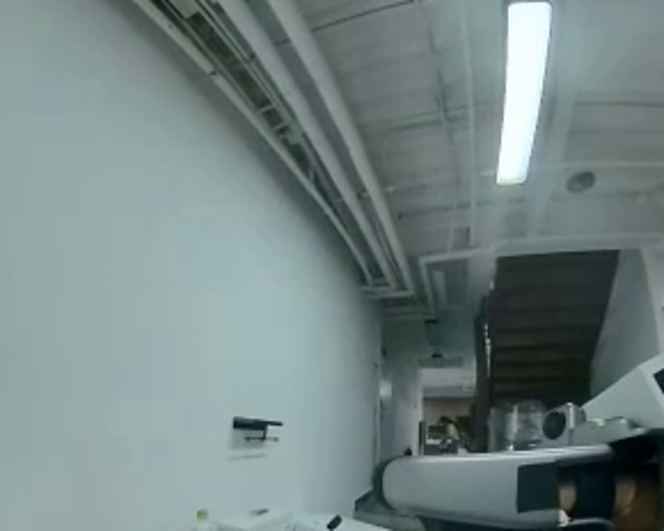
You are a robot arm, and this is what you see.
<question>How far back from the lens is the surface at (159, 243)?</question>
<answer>Looks like 3.6 feet.</answer>
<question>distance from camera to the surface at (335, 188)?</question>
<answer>It's about 7.9 feet away.</answer>
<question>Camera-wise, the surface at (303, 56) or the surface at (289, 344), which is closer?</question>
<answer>The surface at (303, 56) is closer to the camera.</answer>
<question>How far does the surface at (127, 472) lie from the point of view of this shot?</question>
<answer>Around 2.5 feet.</answer>
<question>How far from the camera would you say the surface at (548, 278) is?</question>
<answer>10.9 feet from the camera.</answer>
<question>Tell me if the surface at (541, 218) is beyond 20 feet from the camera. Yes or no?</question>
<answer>no</answer>
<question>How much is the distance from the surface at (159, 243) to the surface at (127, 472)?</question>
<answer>It comes to 2.5 feet.</answer>
